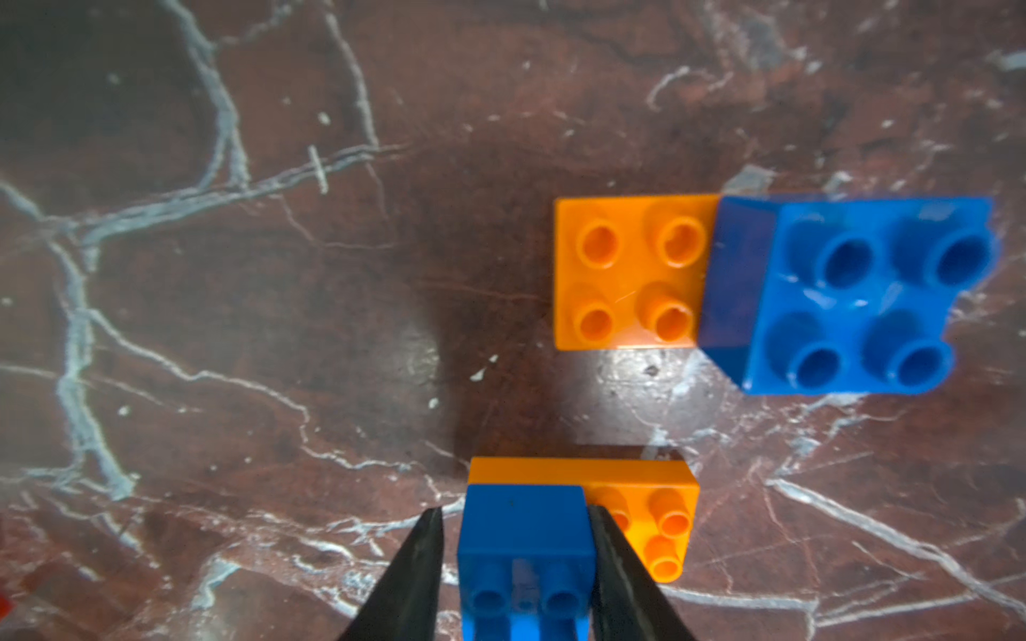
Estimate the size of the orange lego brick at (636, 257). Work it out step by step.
True size: about 3.1 cm
Edges: (635, 196), (639, 347)
Size in the image = sqrt((639 - 635)^2 + (347 - 196)^2) = 151 px
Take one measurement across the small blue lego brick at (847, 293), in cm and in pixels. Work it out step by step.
True size: about 3.1 cm
Edges: (847, 392), (848, 201)
Size in the image = sqrt((848 - 847)^2 + (392 - 201)^2) = 191 px
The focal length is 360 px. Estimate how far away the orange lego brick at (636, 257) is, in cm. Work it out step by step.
Depth = focal length * true size / size in the image = 360 * 3.1 / 151 = 7.4 cm
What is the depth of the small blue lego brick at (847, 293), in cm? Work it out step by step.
Depth = focal length * true size / size in the image = 360 * 3.1 / 191 = 5.8 cm
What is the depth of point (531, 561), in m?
0.079
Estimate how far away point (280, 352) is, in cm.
9.7
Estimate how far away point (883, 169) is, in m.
0.079
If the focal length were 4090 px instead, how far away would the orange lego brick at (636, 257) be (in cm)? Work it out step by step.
Depth = focal length * true size / size in the image = 4090 * 3.1 / 151 = 84.0 cm
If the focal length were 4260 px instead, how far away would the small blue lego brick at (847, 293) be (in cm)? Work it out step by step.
Depth = focal length * true size / size in the image = 4260 * 3.1 / 191 = 69.1 cm
